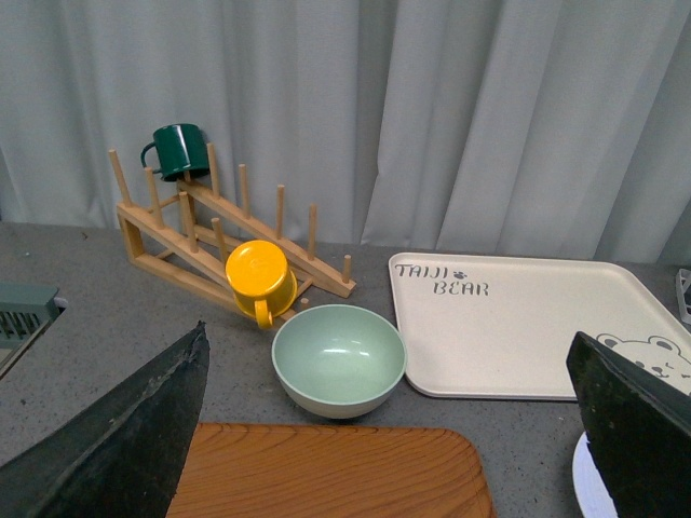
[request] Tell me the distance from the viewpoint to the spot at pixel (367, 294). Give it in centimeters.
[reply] 61 cm
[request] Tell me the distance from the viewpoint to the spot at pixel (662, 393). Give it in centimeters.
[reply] 8 cm
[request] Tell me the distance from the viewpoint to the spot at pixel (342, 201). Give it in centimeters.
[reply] 67 cm
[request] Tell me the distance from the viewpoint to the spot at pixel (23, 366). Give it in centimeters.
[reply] 46 cm
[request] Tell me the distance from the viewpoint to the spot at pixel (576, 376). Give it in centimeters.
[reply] 10 cm
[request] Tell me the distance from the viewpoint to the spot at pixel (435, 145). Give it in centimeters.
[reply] 64 cm
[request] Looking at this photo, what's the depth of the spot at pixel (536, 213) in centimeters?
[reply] 68 cm
